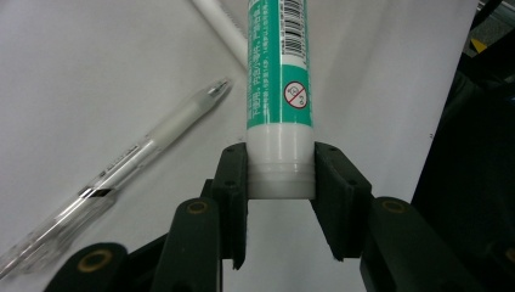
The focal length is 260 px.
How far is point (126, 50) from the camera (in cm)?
14.9
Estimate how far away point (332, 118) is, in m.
0.164
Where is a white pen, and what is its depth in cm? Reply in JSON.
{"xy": [47, 241], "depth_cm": 12.6}
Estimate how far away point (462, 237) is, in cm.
17.6
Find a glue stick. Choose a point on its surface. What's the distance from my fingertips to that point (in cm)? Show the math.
Where the fingertips would meet: at (279, 163), depth ≈ 11.4 cm
Glue stick: at (279, 124), depth ≈ 7.9 cm
Ahead = object depth − fingertip depth = 7.9 − 11.4 = -3.5 cm
Right of the fingertips ≈ -0.3 cm
Down from the fingertips ≈ -1.4 cm
Straight-line distance = √(ahead² + right² + down²) = √((-3.5)² + (-0.3)² + (-1.4)²) = 3.8 cm
